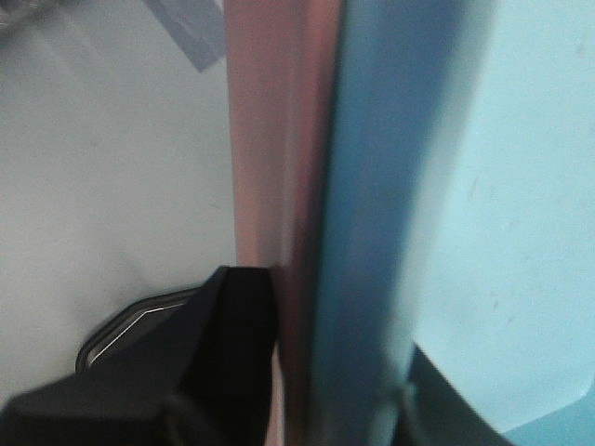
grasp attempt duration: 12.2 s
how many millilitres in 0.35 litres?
0.35 litres is 350 millilitres.
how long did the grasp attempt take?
The grasp attempt took 12.2 s.
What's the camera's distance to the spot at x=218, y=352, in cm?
8.5cm.
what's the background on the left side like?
It's a plain, smooth grey surface.
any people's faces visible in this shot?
No, none visible.
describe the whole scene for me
A blurry close-up looks past black gripper parts at the bottom edge. A tall object with a dusty pink band and a blue band runs up the middle, with a pale blue-white panel to its right. On the left is a plain grey area with part of a black-edged shape low down.
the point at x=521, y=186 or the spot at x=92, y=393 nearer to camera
The spot at x=92, y=393.
